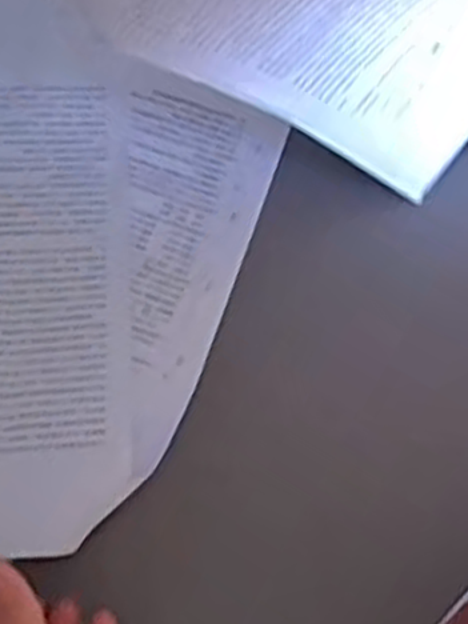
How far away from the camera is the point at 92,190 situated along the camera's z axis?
52.5 centimetres

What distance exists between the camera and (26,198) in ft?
1.701

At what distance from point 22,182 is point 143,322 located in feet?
0.340

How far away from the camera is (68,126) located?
539mm

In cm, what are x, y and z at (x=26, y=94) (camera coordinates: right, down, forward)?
(-11.8, -12.4, 54.3)

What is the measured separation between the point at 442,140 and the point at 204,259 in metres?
0.145

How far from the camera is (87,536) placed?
0.454 m

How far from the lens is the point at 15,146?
53.0 centimetres

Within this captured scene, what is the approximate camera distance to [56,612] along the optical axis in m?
0.461

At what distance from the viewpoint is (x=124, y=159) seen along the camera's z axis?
0.534m

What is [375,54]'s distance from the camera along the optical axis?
0.458 meters

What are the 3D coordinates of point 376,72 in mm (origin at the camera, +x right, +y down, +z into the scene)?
(69, -116, 469)

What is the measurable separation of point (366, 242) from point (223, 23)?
0.621 feet

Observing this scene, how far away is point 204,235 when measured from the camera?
20.67 inches

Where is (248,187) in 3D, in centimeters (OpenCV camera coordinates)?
(0.8, -6.9, 53.3)

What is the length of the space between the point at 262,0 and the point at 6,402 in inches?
8.95

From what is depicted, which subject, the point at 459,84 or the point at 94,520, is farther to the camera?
the point at 459,84

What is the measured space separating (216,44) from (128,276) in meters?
0.159

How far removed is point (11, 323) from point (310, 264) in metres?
0.161
